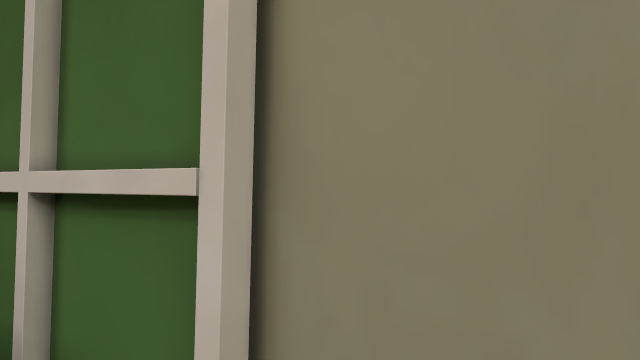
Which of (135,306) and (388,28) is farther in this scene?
(135,306)

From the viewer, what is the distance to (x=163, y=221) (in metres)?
0.986

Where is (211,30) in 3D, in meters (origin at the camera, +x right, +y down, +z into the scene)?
(-0.154, -0.212, 0.863)

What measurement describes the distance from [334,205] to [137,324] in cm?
42.8

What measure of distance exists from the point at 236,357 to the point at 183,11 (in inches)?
21.37

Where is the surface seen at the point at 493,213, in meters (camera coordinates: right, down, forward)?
(0.197, 0.038, 0.694)

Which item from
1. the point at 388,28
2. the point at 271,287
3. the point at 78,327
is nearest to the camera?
the point at 388,28

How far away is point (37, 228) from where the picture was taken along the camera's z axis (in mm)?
1154

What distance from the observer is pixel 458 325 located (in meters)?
0.714

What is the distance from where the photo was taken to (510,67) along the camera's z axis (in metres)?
0.688

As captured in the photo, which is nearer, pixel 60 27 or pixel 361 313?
pixel 361 313

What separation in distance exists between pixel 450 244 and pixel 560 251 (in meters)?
0.126

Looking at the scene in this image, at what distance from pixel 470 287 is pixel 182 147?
502mm

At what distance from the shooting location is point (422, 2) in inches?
29.85

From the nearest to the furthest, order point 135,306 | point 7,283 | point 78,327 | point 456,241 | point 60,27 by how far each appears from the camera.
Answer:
point 456,241
point 135,306
point 78,327
point 60,27
point 7,283

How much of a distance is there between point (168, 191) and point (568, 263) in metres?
0.553

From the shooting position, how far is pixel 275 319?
2.891 ft

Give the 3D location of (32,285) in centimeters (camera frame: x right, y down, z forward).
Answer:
(-54.1, 19.8, 114.6)

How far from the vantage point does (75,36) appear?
116.1cm

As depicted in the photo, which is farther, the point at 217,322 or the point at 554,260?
the point at 217,322

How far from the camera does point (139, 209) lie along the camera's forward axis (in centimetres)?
102.5

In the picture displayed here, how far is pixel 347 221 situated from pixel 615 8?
1.311 feet

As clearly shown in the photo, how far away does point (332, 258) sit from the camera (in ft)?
2.707
